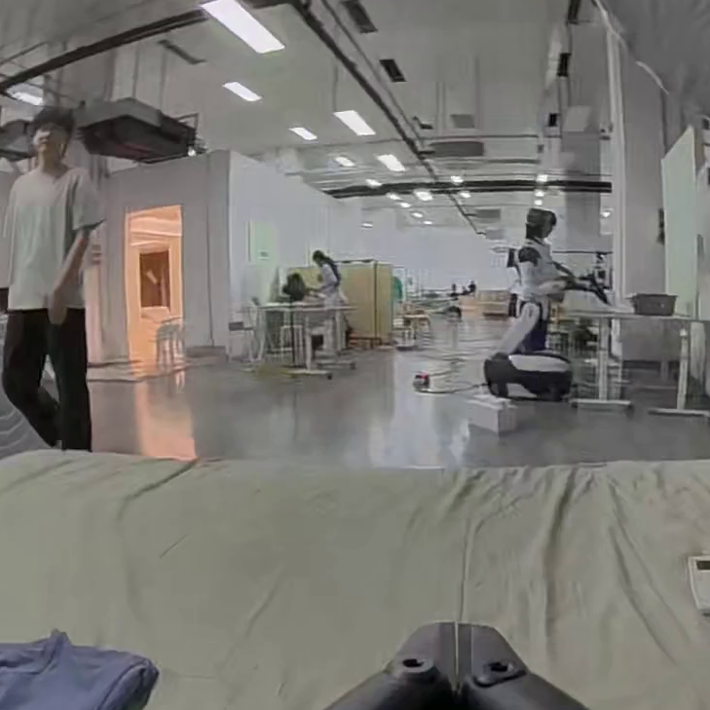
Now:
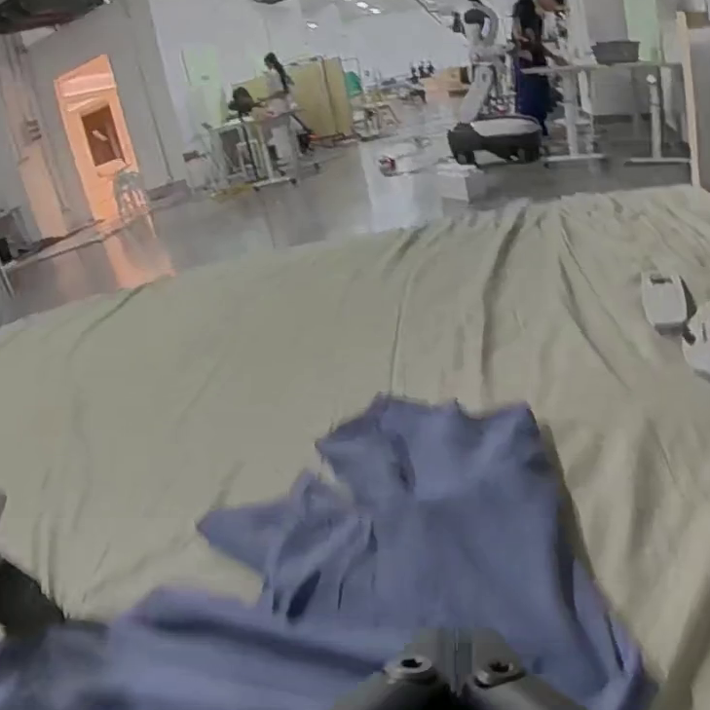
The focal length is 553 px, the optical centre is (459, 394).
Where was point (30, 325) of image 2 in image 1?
[72, 463]
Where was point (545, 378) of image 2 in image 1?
[606, 652]
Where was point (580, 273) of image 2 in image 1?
[631, 548]
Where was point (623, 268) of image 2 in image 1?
[671, 548]
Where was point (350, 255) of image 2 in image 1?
[409, 490]
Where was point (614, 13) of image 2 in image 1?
[654, 263]
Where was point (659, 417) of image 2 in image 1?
[708, 697]
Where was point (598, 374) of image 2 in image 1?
[653, 653]
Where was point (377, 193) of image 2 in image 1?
[407, 406]
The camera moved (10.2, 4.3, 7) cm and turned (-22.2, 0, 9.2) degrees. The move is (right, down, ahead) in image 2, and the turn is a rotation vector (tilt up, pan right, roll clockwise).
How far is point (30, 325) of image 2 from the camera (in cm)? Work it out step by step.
In image 1: (72, 463)
Lens distortion: too large to triangulate
Estimated depth: about 114.2 cm
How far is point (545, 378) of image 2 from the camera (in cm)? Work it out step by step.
In image 1: (606, 652)
Lens distortion: too large to triangulate
Estimated depth: about 55.1 cm
